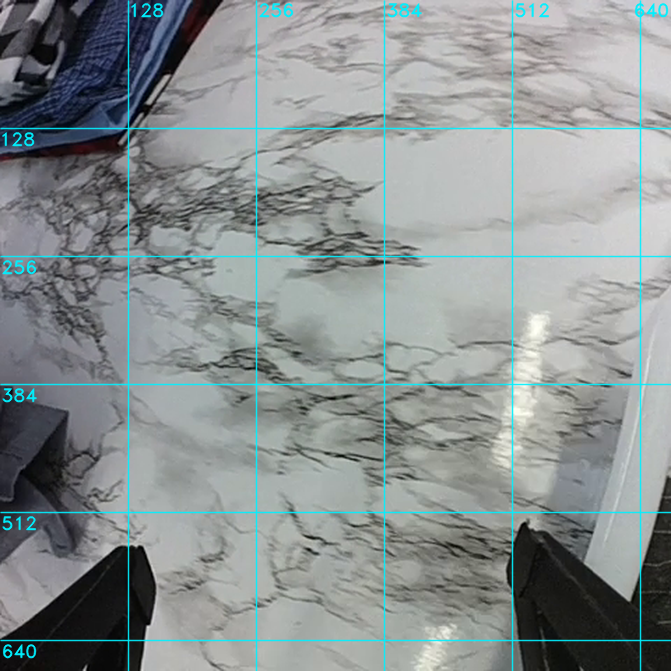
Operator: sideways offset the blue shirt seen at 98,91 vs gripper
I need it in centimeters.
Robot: 17.3cm left
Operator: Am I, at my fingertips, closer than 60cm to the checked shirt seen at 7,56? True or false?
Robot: True
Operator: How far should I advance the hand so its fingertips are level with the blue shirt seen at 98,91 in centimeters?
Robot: 30.1cm
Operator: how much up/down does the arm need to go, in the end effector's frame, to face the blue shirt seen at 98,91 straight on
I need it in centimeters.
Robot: 11.7cm up
